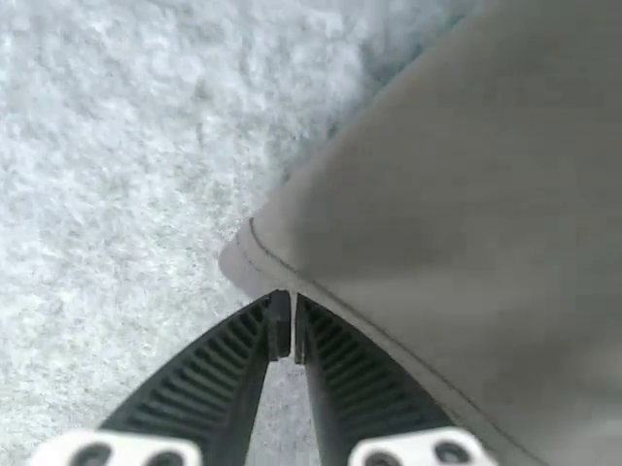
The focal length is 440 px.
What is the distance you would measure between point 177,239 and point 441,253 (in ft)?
0.320

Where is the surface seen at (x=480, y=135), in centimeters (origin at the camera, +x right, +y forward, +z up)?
(4.3, 11.9, 2.7)

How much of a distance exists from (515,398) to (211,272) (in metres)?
0.119

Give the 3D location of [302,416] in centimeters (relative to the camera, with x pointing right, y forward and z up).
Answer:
(-0.9, 21.0, -8.8)

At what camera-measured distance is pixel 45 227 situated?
0.168 meters

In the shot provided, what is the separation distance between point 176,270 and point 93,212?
0.037 m

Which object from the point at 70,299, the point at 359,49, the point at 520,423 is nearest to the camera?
the point at 359,49

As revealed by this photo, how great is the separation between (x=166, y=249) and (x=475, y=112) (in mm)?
120

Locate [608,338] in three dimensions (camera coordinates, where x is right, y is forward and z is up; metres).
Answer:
(0.089, 0.135, -0.032)

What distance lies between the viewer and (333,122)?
0.454ft

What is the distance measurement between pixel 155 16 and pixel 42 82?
0.045 meters

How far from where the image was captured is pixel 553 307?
13.7 cm

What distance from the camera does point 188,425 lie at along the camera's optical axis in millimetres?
82

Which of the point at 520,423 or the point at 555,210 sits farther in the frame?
the point at 520,423

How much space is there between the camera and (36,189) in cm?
16.0

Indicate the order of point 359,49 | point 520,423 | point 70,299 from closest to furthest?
1. point 359,49
2. point 520,423
3. point 70,299

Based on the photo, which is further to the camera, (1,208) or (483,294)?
(1,208)

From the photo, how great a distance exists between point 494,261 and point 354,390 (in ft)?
0.222

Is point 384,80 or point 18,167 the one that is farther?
point 18,167

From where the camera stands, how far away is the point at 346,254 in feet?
0.448

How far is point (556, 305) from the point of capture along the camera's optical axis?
13.7 centimetres

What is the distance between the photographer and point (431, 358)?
149 millimetres

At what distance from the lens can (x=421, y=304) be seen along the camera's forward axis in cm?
14.0
